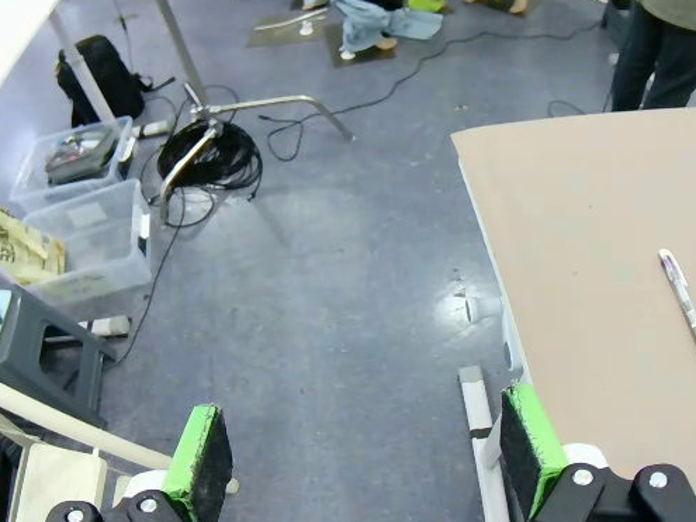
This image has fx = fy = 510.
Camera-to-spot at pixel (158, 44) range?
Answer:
8.5 feet or so.
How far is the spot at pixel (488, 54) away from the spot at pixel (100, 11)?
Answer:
approx 9.1 feet
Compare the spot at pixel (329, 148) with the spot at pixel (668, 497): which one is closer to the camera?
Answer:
The spot at pixel (668, 497).
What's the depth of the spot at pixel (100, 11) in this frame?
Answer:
Maybe 10.2 feet.
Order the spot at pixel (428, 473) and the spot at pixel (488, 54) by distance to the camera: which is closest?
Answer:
The spot at pixel (428, 473) is closer to the camera.
